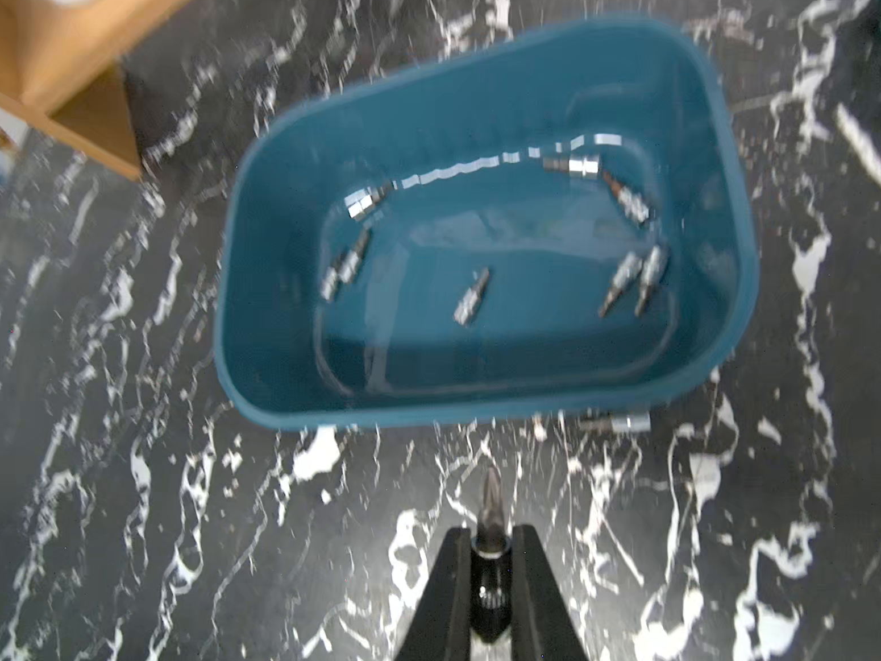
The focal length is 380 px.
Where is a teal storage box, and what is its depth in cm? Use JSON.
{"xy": [607, 87], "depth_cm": 19.9}
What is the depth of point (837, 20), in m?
0.21
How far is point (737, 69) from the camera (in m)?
0.22
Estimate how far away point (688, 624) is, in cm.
17.2
